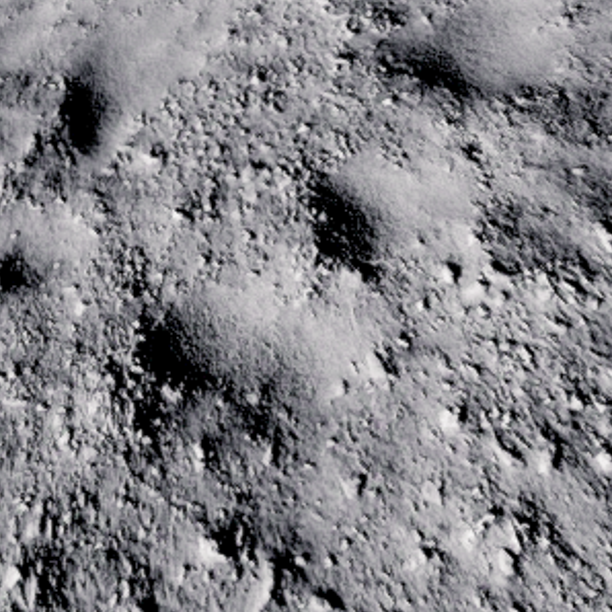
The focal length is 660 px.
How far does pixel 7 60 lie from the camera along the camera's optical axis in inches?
205

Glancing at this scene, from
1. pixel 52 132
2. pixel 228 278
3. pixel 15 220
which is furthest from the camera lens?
pixel 52 132

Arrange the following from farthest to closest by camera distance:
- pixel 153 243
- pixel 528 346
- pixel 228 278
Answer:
pixel 153 243, pixel 228 278, pixel 528 346

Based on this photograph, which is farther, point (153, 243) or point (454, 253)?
point (153, 243)

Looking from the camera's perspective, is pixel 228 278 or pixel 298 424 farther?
pixel 228 278

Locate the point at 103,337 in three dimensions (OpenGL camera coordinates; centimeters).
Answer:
(-105, -14, -345)

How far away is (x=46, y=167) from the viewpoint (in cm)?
431

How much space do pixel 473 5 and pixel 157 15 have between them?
8.17ft

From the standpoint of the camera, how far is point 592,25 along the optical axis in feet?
11.3

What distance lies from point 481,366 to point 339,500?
30.1 inches

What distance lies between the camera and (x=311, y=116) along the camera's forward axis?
3.78 m

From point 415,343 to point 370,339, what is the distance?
0.20m

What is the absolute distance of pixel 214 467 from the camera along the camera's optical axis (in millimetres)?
2917

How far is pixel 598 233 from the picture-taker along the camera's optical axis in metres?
2.90

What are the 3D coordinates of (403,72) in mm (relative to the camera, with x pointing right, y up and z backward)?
(576, 1382, -3721)

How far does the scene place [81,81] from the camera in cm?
470

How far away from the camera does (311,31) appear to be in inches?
164

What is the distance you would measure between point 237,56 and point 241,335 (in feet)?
6.99

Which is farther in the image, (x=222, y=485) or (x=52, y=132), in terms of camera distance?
(x=52, y=132)

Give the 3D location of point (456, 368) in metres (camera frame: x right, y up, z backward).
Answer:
(0.61, -0.23, -2.82)

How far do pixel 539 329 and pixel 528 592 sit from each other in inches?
37.0

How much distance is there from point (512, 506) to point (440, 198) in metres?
1.41

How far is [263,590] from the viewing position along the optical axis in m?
2.63
